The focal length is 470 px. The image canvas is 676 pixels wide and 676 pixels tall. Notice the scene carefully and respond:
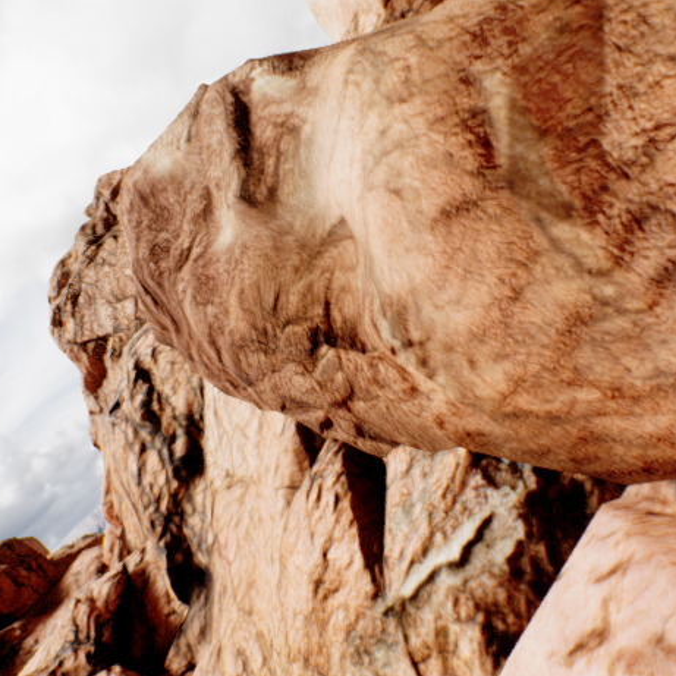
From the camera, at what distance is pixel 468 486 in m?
7.92

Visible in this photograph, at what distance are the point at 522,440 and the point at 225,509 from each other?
884 centimetres

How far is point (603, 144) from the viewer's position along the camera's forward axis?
5.21m

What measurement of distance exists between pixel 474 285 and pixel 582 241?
1.32 meters

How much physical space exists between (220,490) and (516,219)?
11.4m

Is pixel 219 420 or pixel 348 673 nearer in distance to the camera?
pixel 348 673

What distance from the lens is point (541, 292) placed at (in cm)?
568

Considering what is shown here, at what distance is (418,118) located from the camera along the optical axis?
19.0 ft

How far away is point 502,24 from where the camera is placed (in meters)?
5.64

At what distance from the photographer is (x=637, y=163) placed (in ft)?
16.5

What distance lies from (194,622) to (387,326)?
11401 millimetres

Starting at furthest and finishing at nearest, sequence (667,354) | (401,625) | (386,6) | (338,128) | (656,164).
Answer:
(386,6) > (401,625) > (338,128) > (667,354) > (656,164)

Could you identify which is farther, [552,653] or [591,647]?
[552,653]

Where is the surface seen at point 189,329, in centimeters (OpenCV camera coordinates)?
(-418, -29, 1289)

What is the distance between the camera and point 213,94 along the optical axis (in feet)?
30.8

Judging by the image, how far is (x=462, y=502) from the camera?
783 cm

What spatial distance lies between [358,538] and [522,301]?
5.34 metres

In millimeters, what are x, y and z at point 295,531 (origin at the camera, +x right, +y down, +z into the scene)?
(-907, 3853, 9914)

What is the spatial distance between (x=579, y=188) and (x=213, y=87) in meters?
7.82

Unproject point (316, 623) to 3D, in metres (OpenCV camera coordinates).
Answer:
(-0.44, 5.00, 8.89)

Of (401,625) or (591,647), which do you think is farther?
(401,625)

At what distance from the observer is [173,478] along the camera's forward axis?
14.7 meters

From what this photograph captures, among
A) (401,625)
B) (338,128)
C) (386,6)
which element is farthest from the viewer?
(386,6)
